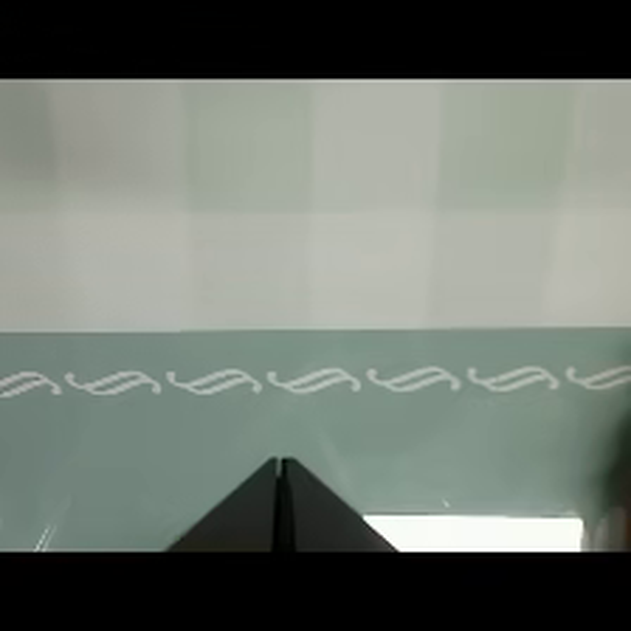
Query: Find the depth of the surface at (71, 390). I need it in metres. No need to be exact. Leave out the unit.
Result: 0.25
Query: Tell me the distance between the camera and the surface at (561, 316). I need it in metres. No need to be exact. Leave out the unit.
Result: 0.25
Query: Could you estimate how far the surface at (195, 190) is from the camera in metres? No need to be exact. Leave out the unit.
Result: 0.23
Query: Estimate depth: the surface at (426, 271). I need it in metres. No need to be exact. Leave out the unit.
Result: 0.24
